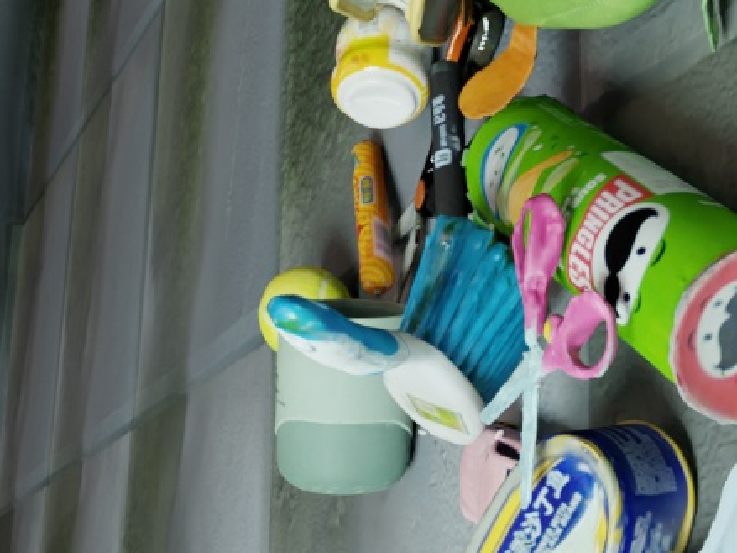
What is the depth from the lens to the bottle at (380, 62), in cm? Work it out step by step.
Opposite edges: (384, 9), (384, 130)
Actual size parallel to the image plane ~ 7.8 cm
Size in the image = 130 - 9 = 121 px
Focal length ~ 1540 px
Depth = focal length * actual size / size in the image = 1540 * 7.8 / 121 = 99.3 cm
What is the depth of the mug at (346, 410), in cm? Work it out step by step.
Opposite edges: (343, 299), (343, 496)
Actual size parallel to the image plane ~ 12.0 cm
Size in the image = 496 - 299 = 197 px
Depth = focal length * actual size / size in the image = 1540 * 12.0 / 197 = 93.8 cm
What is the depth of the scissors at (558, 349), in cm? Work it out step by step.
Opposite edges: (566, 219), (520, 495)
Actual size parallel to the image plane ~ 11.5 cm
Size in the image = sqrt((566 - 520)**2 + (495 - 219)**2) = 280 px
Depth = focal length * actual size / size in the image = 1540 * 11.5 / 280 = 63.2 cm
